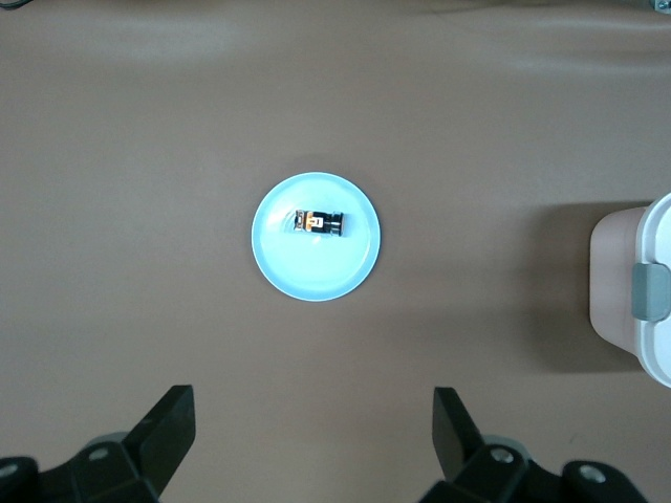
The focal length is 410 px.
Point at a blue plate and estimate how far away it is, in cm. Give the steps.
Location: (310, 266)
Edge pixels: (252, 237), (380, 237)
Apparent span = 380 - 252 = 128 px
Actual span ≈ 18.6 cm
Depth = focal length · actual span / apparent span = 410 · 18.6 / 128 = 59.6 cm
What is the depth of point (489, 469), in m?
0.10
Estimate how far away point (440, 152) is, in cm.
59.9
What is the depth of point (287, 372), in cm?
61.6
